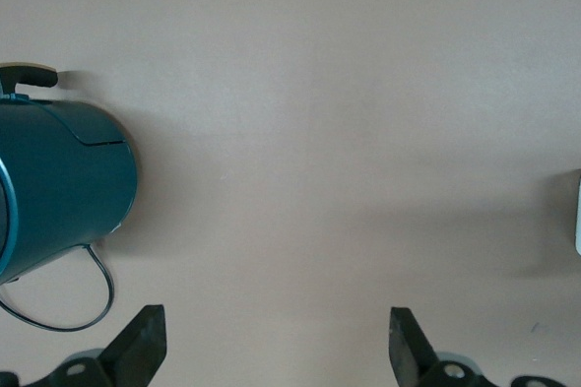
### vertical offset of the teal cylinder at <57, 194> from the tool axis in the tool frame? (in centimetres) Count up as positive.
3.2

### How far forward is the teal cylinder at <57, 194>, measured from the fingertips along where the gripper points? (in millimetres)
253

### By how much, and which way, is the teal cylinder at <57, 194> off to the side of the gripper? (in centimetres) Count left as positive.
25.7

